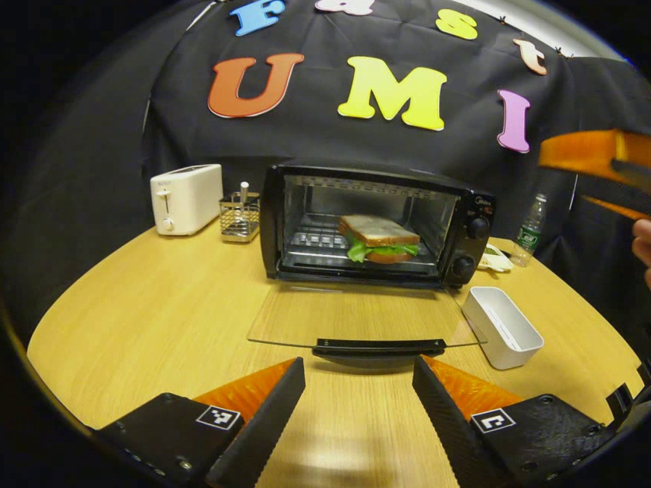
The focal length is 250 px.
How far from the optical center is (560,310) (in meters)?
0.279

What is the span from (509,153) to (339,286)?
0.737m

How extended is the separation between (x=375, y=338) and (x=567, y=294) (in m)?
0.489

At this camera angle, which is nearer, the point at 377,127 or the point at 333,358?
the point at 333,358

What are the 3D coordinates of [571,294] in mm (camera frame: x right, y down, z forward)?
(560, 121, 327)

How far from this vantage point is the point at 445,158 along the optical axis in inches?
23.83

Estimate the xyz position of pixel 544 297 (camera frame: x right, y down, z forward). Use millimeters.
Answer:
(422, 114, 318)

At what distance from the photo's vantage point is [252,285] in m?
0.334

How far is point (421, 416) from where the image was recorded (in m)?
0.149

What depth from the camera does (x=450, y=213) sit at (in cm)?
29.7

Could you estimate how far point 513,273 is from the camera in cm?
40.8

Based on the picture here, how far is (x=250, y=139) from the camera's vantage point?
61.6 cm

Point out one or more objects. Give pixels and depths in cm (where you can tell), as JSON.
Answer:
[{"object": "wire-mesh holder", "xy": [239, 217]}, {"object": "white rectangular tray", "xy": [501, 327]}, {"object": "white two-slot toaster", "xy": [187, 198], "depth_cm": 43.9}]

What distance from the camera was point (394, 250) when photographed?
0.330m

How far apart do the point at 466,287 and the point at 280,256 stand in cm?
30.8

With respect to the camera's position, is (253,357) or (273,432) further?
(253,357)

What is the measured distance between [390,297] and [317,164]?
230 millimetres

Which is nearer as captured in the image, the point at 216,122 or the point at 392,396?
the point at 392,396
